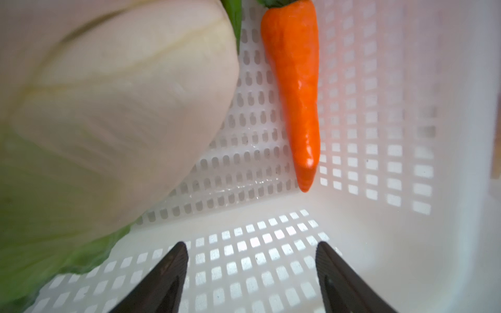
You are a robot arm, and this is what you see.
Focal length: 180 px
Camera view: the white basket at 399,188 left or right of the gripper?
right
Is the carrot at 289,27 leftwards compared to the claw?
no
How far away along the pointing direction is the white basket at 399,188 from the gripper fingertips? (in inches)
1.3 in
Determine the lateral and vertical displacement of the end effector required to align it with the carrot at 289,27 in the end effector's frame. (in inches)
1.2 in to the right / 4.2 in up
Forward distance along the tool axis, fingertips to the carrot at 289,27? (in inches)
3.6 in
